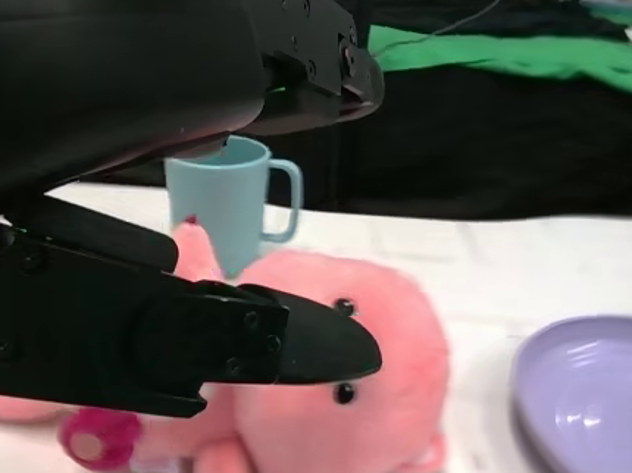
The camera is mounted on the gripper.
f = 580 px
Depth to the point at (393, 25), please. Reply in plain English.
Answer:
975 mm.
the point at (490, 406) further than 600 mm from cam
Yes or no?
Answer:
no
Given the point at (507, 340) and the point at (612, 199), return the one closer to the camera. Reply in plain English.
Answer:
The point at (507, 340) is in front.
